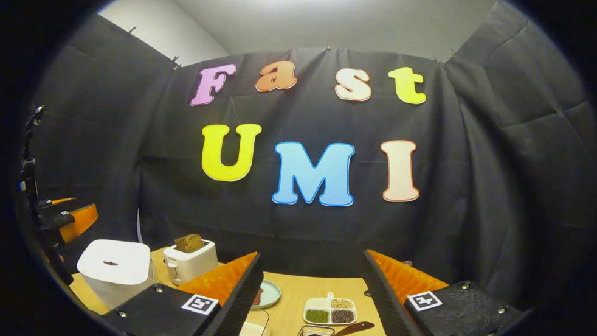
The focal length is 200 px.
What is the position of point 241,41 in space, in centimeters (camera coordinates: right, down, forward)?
(-79.3, -192.3, 201.2)

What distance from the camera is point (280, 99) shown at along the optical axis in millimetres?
896

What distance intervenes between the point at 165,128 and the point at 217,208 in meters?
0.669

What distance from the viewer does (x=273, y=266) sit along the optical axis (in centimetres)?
77.0

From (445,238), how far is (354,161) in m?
0.552

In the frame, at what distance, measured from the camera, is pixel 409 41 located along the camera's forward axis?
4.892 ft

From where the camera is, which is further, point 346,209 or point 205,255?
point 346,209

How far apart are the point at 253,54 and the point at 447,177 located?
1.282m

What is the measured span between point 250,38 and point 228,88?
5.761 ft

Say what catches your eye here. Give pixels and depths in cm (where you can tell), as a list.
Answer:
- plate (270,293): 52.6 cm
- dark wooden spoon (338,334)
- cooker (113,269)

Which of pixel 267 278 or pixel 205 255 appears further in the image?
pixel 267 278

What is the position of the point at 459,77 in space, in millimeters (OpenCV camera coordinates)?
(846, -560, 654)

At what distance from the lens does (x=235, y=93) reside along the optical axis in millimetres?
941

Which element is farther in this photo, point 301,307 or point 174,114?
point 174,114

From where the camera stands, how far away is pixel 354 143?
796 mm

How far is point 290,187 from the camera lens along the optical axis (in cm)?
81.6

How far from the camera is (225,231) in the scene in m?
0.833

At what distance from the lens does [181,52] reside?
1393 millimetres
